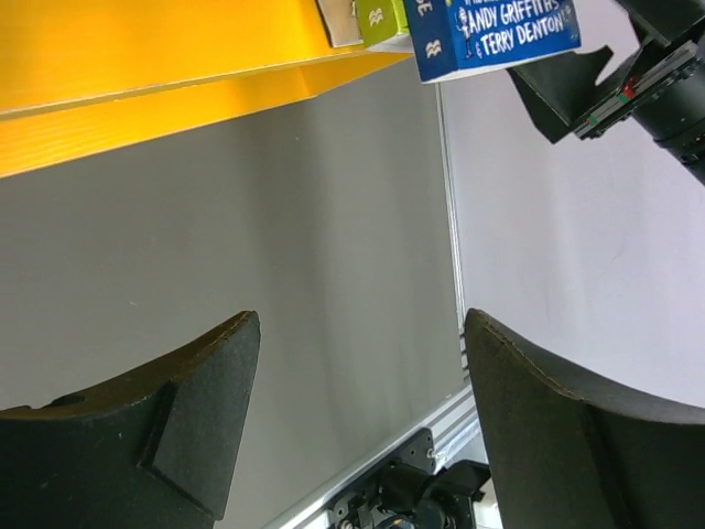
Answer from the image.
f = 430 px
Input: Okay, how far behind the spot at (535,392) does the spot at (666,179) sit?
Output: about 18.2 inches
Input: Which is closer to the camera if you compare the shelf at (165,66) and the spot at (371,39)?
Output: the shelf at (165,66)
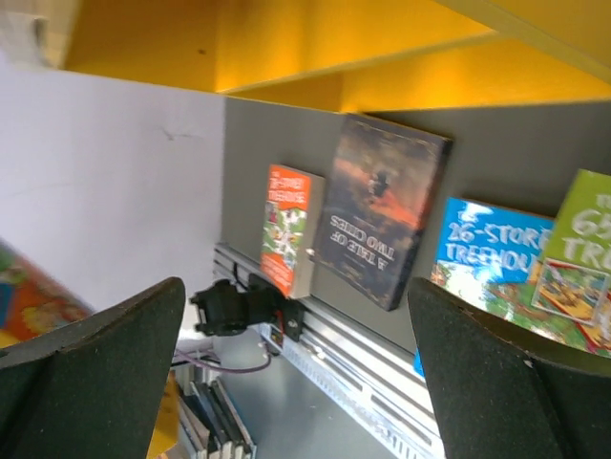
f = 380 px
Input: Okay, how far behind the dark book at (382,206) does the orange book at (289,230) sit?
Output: about 6.5 inches
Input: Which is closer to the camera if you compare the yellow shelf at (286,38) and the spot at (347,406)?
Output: the yellow shelf at (286,38)
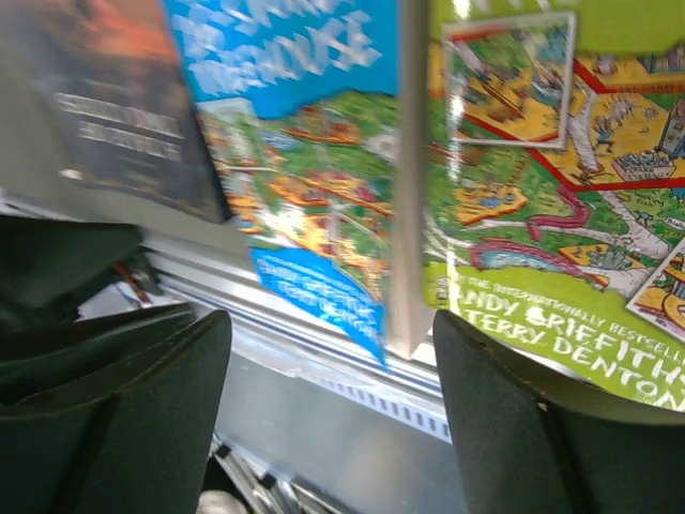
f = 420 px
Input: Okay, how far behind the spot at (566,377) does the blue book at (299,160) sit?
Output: about 4.5 inches
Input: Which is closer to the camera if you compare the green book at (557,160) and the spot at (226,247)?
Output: the green book at (557,160)
